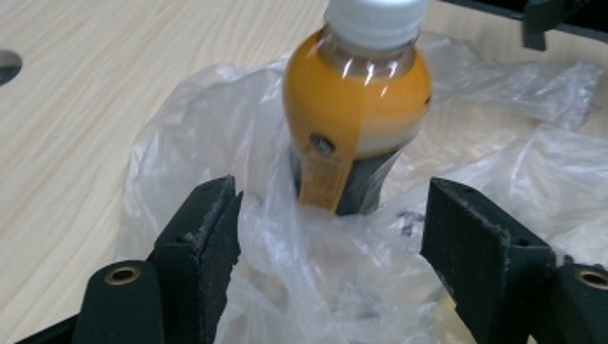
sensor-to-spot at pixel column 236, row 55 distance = 335mm
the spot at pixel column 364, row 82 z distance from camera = 129mm
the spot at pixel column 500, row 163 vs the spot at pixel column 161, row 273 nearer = the spot at pixel column 161, row 273
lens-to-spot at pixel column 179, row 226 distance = 75mm
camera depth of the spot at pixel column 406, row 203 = 243mm
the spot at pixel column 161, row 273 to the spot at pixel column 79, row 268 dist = 195mm
